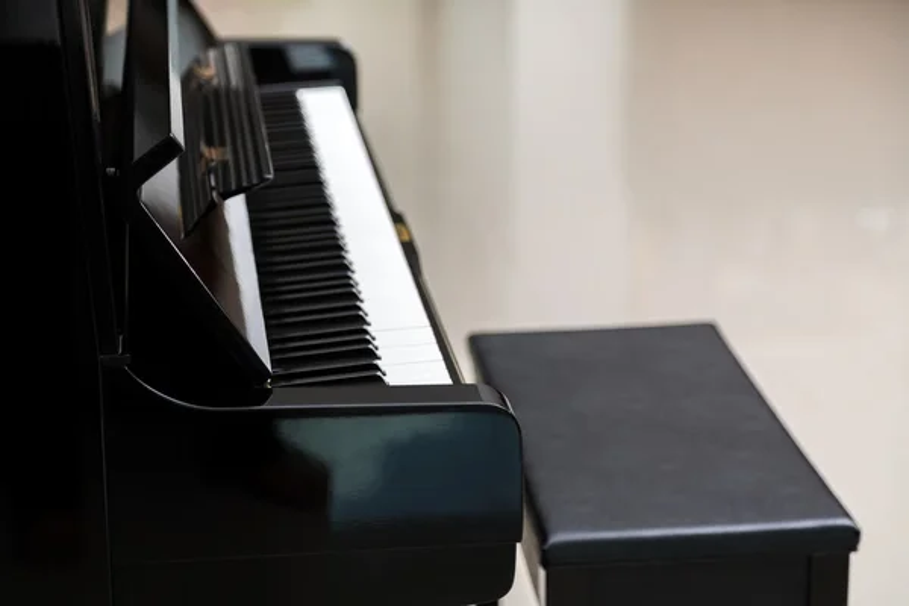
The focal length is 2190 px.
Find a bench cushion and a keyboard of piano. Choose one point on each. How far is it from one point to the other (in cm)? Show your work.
Bench cushion: at (655, 449), depth ≈ 261.2 cm
Keyboard of piano: at (334, 256), depth ≈ 260.7 cm
Difference across the image ≈ 44.5 cm
Depth difference = 261.2 − 260.7 = 0.5 cm
Straight-line distance = √(difference across the image² + depth difference²) = √(44.5² + 0.5²) = 44.5 cm
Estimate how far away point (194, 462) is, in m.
2.168
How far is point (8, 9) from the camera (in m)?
2.008
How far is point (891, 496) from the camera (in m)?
3.520
